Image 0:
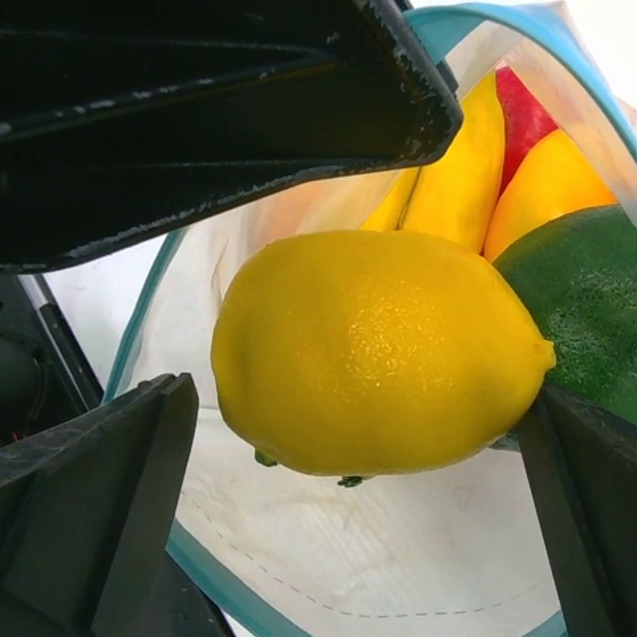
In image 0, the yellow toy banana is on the right.
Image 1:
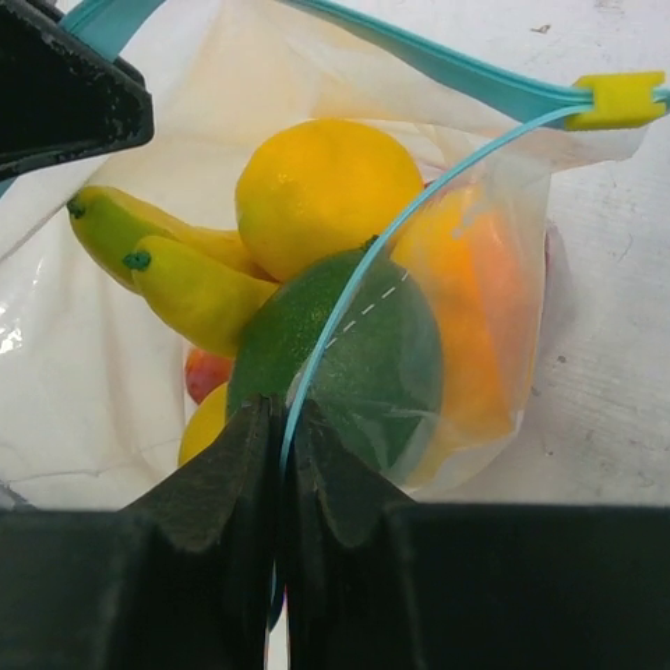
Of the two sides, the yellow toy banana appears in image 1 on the left.
